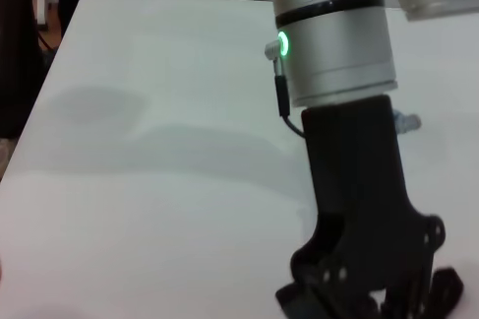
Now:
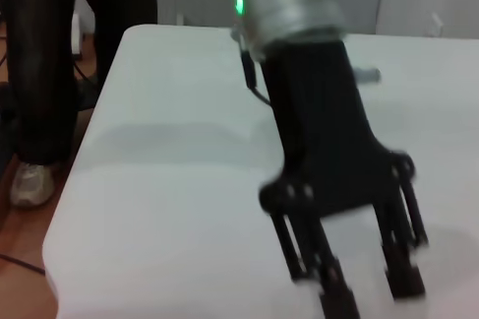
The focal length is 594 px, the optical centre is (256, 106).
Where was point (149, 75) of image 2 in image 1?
[104, 49]
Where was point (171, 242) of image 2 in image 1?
[120, 216]
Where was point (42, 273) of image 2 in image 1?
hidden
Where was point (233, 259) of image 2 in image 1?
[181, 232]
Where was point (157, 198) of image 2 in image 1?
[108, 172]
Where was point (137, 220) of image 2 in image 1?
[86, 194]
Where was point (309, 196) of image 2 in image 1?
moved
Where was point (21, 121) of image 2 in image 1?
out of view
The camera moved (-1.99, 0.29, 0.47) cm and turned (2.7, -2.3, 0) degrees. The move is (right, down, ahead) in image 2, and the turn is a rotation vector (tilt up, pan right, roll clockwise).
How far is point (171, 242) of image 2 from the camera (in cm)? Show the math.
In image 1: (120, 216)
Lens distortion: small
Without the rotation = (120, 216) rotated by (-2.7, 2.3, 0) degrees = (144, 244)
Shift in x = 144 − 171 = -27 px
Pixels from centre = 144 − 256 = -112 px
Depth = (focal length × move right − pixels from centre × move ahead) ÷ shift = (594 × (-1.99) − (-112) × 0.47) ÷ (-27) = (-1182.06 − (-52.64)) ÷ (-27) = -1129.42 ÷ (-27) = 41.8 cm
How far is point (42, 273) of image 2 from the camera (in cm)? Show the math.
In image 1: hidden, so can't triangulate
Estimated depth ≈ 127.5 cm
